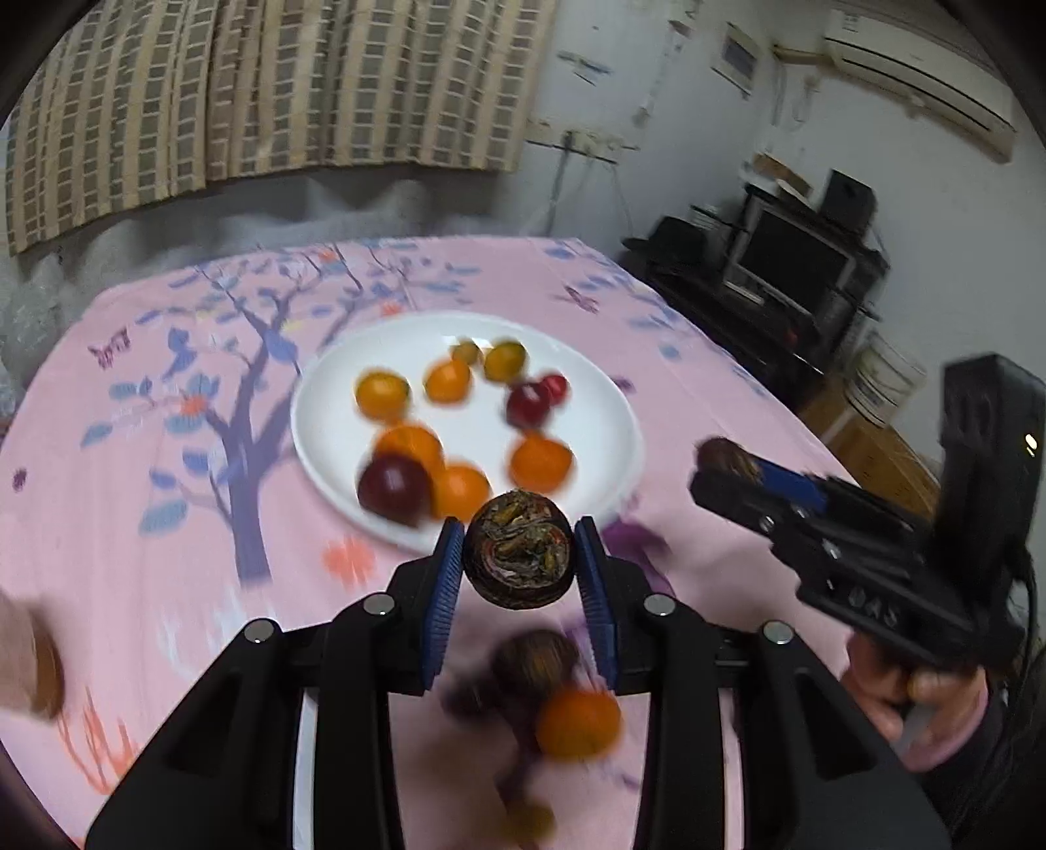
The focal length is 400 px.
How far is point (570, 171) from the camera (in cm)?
101.6
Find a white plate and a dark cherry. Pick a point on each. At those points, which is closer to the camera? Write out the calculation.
White plate: pixel (597, 423), depth ~ 32.1 cm
Dark cherry: pixel (393, 488), depth ~ 18.6 cm
Comparison: 18.6 < 32.1
Closer to the camera: dark cherry
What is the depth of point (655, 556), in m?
0.248
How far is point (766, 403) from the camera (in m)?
0.419
